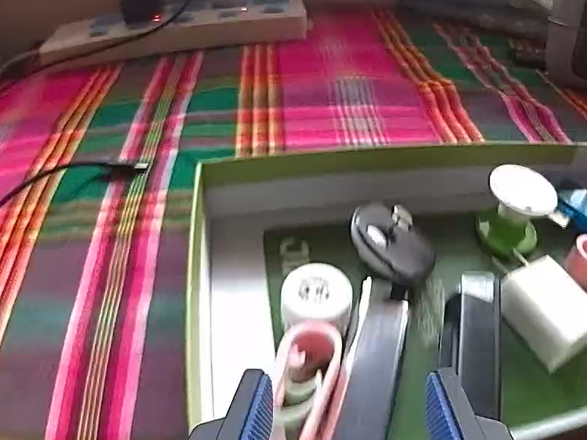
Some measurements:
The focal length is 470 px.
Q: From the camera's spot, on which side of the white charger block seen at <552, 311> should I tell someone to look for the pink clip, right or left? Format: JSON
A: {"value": "left"}
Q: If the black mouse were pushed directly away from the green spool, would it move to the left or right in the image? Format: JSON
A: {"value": "left"}
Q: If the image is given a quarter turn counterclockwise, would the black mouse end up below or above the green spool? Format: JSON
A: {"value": "below"}
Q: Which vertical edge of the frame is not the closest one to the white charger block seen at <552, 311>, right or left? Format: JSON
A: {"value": "left"}
